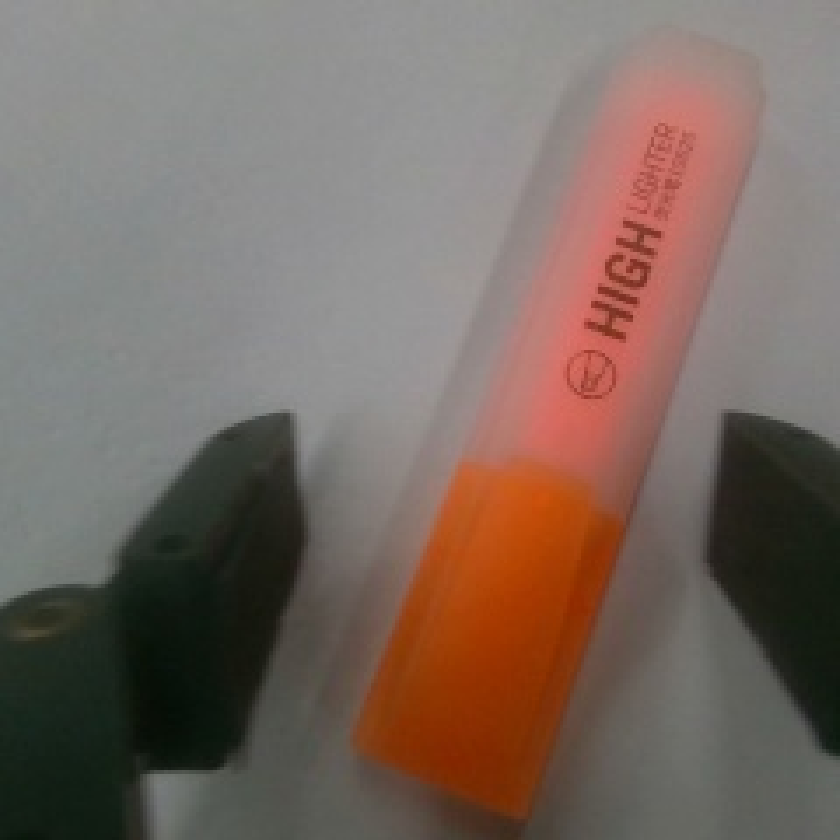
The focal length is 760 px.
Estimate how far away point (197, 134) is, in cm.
13.1
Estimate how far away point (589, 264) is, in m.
0.109
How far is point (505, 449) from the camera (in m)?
0.106
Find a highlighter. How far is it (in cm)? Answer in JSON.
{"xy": [474, 684], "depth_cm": 9.6}
